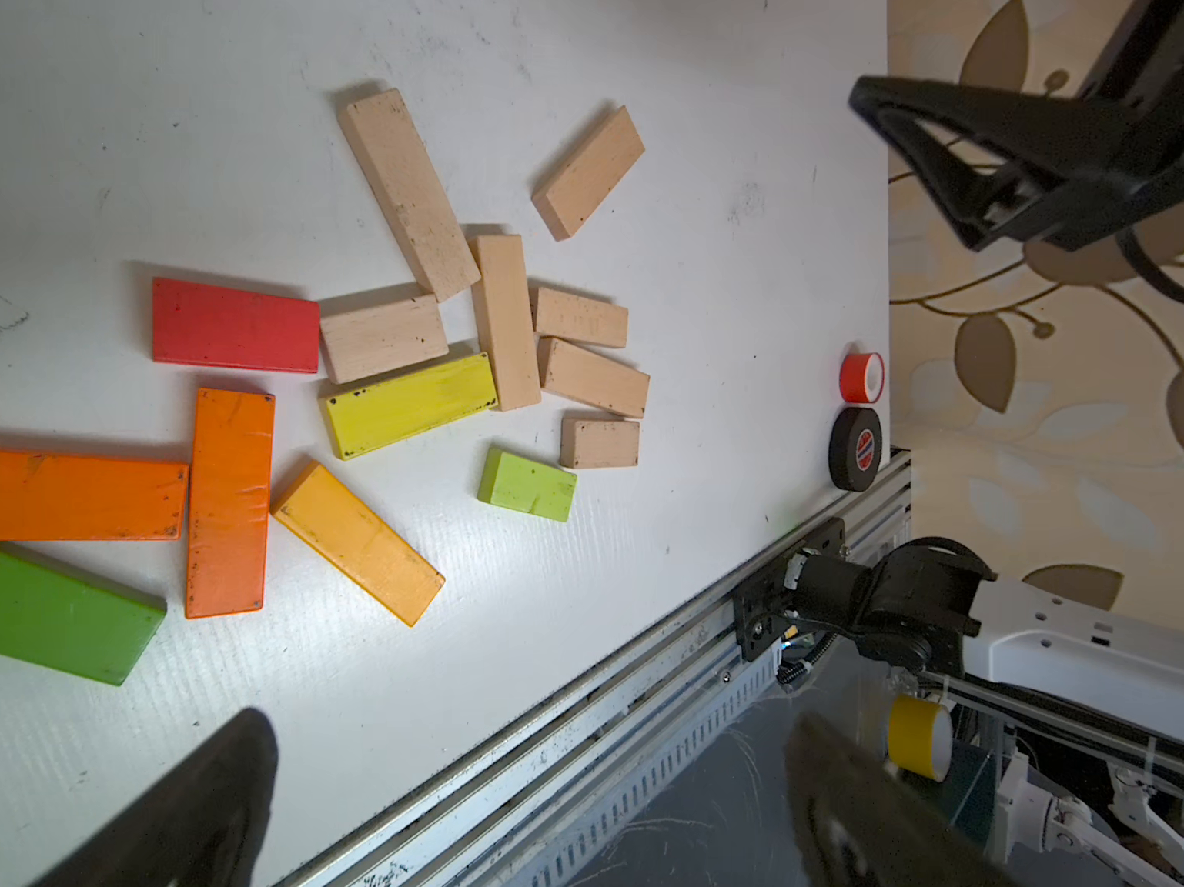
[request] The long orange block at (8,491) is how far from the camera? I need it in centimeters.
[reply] Around 17.4 centimeters.
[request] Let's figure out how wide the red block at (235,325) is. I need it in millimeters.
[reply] Around 30 millimeters.
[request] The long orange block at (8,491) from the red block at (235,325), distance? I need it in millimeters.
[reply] Around 90 millimeters.
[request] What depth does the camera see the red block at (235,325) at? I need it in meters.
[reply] Around 0.208 meters.
